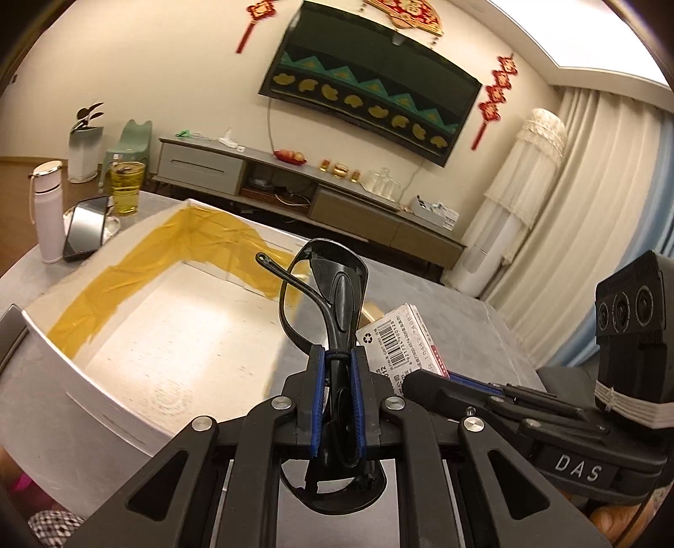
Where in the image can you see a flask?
(46, 211)

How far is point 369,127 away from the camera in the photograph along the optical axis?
1506mm

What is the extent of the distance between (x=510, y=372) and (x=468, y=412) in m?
0.608

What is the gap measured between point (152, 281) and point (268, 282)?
0.184 metres

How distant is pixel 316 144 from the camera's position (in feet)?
5.376

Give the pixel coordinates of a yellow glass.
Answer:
(127, 188)

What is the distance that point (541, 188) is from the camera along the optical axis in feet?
4.508

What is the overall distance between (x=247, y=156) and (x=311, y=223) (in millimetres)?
591

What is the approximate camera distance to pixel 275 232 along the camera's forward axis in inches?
13.89

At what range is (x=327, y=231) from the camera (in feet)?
5.864

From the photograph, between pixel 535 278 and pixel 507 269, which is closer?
pixel 535 278

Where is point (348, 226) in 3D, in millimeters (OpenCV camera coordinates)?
(76, -377, 1636)

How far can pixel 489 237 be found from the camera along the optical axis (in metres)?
1.702

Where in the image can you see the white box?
[84,396]

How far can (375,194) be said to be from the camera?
1699mm

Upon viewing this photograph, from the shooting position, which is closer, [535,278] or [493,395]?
[493,395]

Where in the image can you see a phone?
(86, 228)

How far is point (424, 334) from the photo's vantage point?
0.121 metres

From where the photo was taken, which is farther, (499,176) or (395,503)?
(499,176)

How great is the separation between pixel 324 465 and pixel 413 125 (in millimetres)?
1918

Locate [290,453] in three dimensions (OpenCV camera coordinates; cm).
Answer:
(-1.3, 4.8, 6.2)
